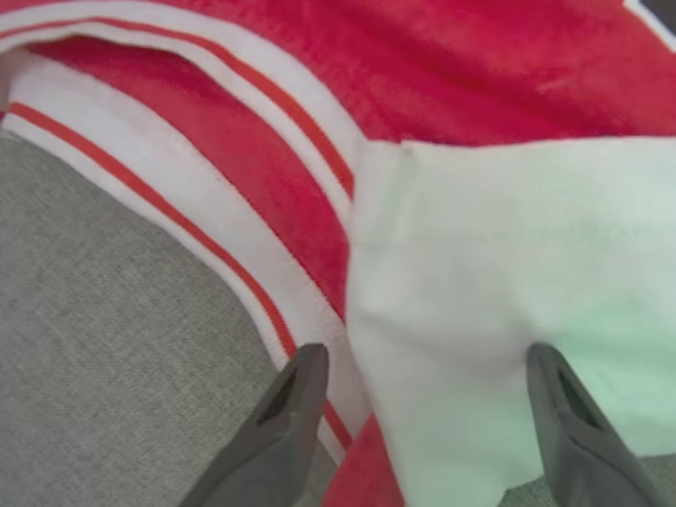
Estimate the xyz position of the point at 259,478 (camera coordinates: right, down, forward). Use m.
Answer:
(-0.011, 0.033, 0.075)

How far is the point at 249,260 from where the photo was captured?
4.43 inches

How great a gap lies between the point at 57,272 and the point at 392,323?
0.334 ft

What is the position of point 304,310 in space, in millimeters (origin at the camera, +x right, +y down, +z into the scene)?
(-7, 13, 113)

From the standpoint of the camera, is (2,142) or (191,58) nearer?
(191,58)

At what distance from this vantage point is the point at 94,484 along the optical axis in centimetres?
13.8

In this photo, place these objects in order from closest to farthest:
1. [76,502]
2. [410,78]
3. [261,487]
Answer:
[261,487] < [410,78] < [76,502]

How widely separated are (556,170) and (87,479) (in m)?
0.137

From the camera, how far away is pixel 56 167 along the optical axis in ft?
0.481

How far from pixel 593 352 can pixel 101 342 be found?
120 mm

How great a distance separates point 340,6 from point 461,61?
0.086ft

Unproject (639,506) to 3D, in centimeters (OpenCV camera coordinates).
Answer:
(3.9, 3.3, 6.0)

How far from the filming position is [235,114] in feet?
0.357

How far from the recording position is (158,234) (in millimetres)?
144

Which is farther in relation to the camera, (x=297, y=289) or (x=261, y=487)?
(x=297, y=289)

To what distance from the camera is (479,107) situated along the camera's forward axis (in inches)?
3.83

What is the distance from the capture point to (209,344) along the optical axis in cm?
14.0

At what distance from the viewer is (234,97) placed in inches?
4.28

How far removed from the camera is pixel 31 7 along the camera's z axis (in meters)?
0.124

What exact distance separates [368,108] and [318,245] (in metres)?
0.030

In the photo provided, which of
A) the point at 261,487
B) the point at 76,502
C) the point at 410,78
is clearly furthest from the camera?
the point at 76,502

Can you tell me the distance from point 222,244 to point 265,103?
0.031 meters
